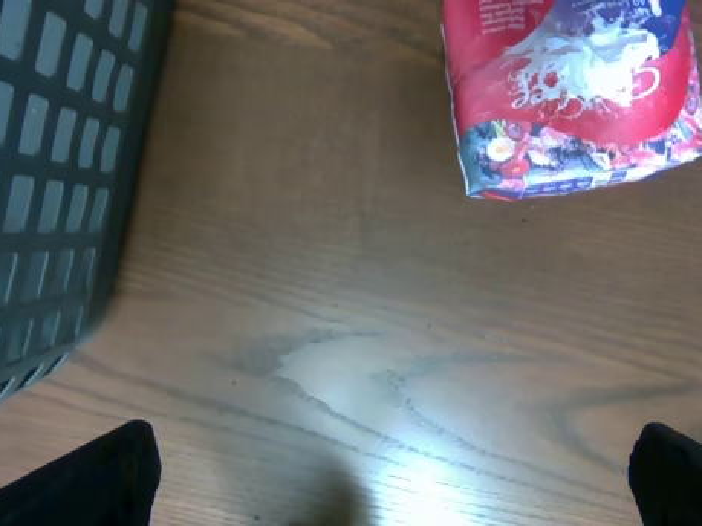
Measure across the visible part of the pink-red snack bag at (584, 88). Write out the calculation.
True span ≈ 13.2 cm
Endpoints: (454, 103), (697, 76)
Span in the image = sqrt((697 - 454)^2 + (103 - 76)^2) = 244 px
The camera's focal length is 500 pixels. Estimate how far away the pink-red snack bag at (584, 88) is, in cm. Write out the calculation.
Distance from the camera = focal length * true span / span in the image = 500 * 13.2 / 244 = 27.0 cm
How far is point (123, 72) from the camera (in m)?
0.282
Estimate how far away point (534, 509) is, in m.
0.341
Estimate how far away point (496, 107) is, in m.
0.271
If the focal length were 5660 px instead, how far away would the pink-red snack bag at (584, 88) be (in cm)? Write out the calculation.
Distance from the camera = focal length * true span / span in the image = 5660 * 13.2 / 244 = 306.2 cm
